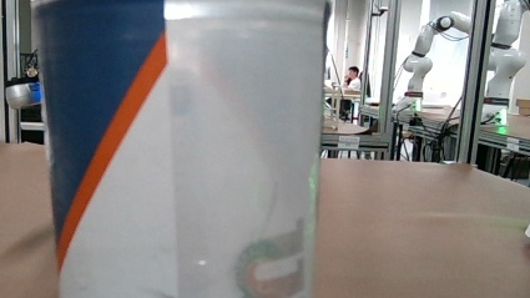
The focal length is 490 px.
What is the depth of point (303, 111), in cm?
10.0
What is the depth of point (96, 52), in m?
0.092
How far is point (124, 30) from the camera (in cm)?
9.0
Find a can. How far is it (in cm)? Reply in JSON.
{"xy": [180, 46], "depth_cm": 8.9}
